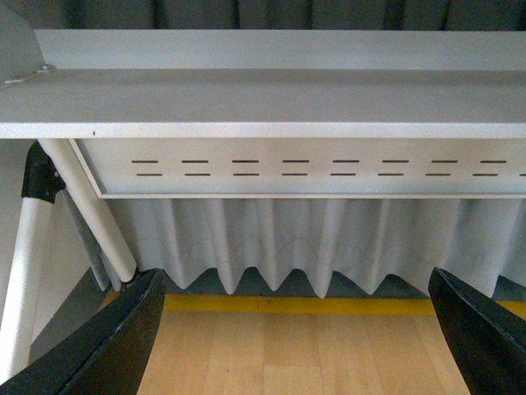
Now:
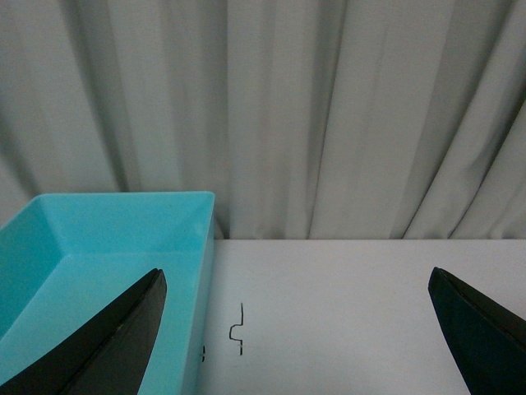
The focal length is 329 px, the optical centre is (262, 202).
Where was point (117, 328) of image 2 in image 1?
on the gripper
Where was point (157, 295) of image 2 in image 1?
on the gripper
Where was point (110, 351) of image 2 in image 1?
on the gripper
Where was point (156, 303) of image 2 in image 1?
on the gripper
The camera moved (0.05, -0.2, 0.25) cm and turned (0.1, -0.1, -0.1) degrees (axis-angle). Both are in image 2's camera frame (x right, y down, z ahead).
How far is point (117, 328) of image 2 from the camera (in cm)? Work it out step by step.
Match in image 1: it moves with the camera, so can't triangulate
Estimated depth: about 7.3 cm
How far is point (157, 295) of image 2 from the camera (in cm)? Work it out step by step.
Match in image 1: it moves with the camera, so can't triangulate
Estimated depth: about 9.3 cm
